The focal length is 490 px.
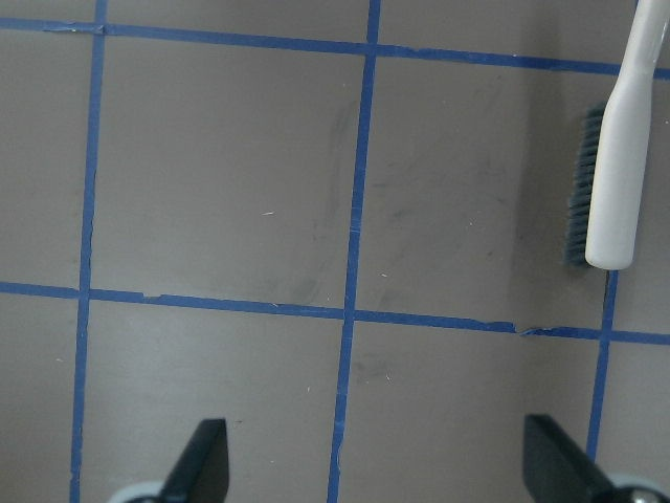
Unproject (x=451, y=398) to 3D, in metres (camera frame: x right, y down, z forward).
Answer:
(0.107, 0.135, 0.451)

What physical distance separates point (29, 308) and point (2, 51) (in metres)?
0.23

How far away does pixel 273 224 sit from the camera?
441 millimetres

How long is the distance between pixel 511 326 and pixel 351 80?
26.5 cm

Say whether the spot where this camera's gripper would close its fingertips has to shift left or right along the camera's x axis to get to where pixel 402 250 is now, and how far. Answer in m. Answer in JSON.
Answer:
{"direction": "right", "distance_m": 0.048}

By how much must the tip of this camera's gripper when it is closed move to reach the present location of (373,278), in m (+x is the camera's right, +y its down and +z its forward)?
(0.021, -0.035, 0.283)

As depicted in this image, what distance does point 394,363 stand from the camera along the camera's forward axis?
0.45 meters

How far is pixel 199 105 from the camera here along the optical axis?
434mm

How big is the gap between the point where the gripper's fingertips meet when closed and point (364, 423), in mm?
311

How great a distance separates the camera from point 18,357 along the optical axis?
0.45 meters

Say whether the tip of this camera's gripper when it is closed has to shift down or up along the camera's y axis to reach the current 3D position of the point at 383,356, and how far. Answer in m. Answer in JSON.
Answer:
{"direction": "down", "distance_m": 0.038}

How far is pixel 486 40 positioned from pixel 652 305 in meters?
0.28

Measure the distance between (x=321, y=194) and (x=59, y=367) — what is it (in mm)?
294

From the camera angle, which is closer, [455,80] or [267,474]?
[455,80]

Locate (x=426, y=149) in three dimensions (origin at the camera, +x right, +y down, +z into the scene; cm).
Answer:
(8.0, -9.3, 43.4)

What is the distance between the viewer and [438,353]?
1.470 ft

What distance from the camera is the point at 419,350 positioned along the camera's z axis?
44.8 centimetres

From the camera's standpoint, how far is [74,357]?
45.3cm

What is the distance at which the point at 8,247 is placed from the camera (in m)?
0.45

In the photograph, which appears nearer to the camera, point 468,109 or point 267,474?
point 468,109

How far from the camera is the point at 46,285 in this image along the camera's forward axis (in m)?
0.45

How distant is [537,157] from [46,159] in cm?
44.2

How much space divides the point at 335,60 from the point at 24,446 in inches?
18.24

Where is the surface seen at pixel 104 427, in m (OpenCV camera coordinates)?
(-0.219, 0.164, 0.458)
